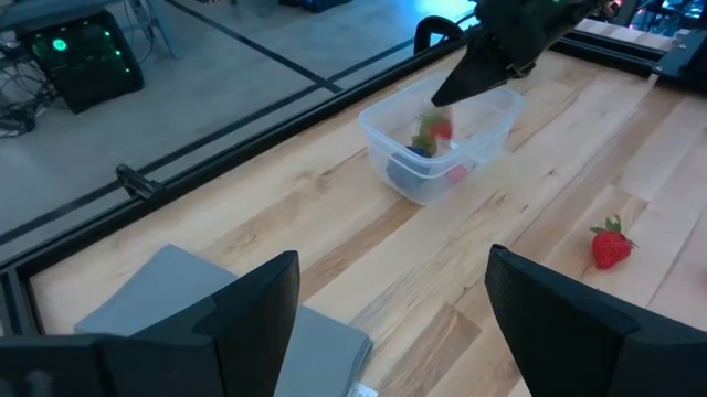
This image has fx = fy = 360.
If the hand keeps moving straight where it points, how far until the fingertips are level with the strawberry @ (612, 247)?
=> About 20.6 cm along the axis.
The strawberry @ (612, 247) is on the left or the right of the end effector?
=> Right!
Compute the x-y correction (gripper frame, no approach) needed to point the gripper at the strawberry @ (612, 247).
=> Shift 23.2 cm to the right and 10.0 cm down.
